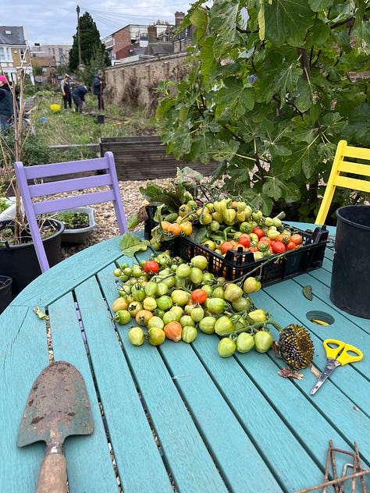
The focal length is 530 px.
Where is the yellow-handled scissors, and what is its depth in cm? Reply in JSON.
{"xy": [336, 359], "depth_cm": 97.4}
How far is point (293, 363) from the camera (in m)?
0.944
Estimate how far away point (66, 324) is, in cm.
106.6
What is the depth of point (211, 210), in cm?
126.6
